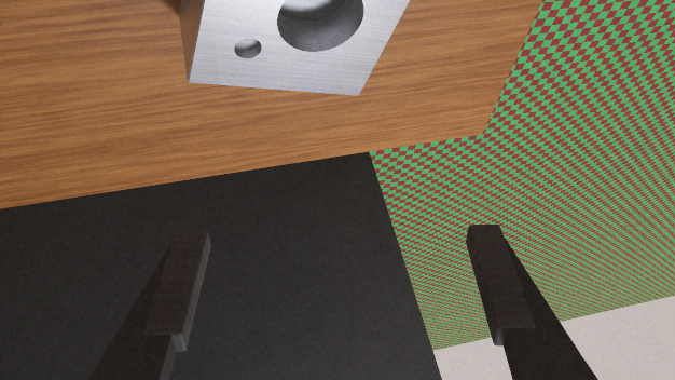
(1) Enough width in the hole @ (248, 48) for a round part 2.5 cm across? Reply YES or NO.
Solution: NO
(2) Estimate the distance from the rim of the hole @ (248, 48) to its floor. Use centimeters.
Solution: 0.5 cm
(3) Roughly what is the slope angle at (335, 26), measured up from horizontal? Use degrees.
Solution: 90 degrees
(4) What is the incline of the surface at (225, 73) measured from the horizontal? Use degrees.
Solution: 0 degrees
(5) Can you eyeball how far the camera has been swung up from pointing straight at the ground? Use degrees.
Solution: 59 degrees
